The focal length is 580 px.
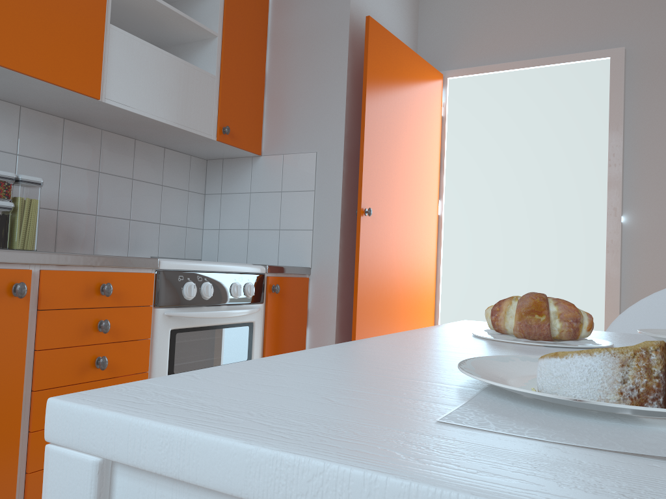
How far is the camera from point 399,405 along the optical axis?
327 millimetres

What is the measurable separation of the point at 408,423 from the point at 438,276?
310cm

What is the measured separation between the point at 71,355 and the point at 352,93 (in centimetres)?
176

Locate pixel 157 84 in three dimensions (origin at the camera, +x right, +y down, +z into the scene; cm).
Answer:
(-63, -63, 228)

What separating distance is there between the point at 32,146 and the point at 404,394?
2.21 metres

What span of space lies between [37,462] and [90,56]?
131cm

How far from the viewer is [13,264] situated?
56.8 inches

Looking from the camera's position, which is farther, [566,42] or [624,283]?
[566,42]

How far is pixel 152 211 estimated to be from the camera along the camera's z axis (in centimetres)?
274

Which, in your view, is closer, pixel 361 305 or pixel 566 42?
pixel 361 305

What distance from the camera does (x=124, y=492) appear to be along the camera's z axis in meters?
0.29

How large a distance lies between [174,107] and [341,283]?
42.1 inches

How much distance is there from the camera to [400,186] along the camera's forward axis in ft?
9.57

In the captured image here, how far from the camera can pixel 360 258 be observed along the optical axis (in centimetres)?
259

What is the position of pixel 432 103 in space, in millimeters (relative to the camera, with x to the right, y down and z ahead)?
(652, -782, 3228)

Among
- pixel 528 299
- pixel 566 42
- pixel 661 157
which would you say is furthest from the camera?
pixel 566 42

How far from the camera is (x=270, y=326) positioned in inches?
95.5

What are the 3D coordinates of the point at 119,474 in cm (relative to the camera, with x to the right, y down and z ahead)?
(-10, 12, 29)

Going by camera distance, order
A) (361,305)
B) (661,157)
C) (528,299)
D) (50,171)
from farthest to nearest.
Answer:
(661,157), (361,305), (50,171), (528,299)

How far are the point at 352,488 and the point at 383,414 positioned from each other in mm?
90

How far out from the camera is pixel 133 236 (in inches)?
104

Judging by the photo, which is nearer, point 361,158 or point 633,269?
point 361,158

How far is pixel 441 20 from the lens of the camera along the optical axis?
344 centimetres
